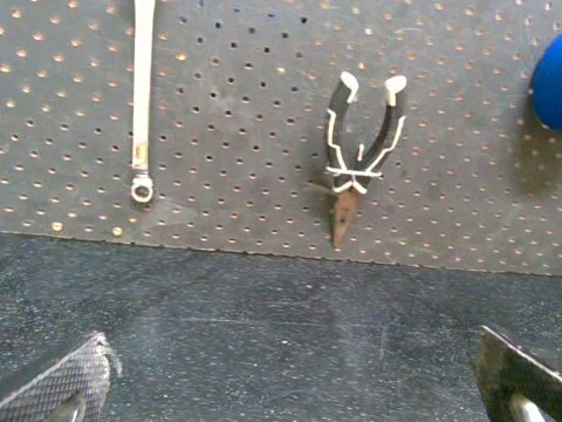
How far must the end effector move forward until its tips are level with the wrench at <143, 186> (cm)? Return JSON. -> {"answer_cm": 24.0}
What's the forward offset of the pegboard at <502, 197> from the fingertips along the tool axis (cm)? Return JSON. -> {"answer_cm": 27.0}
What's the sideways correction so the jaws line up with the wrench at <143, 186> (cm)? Return JSON. Use signs: + is left. -> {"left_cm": 13.3}
So is the pegboard at <502, 197> left of the fingers, or right of them? Return JSON. -> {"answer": "right"}
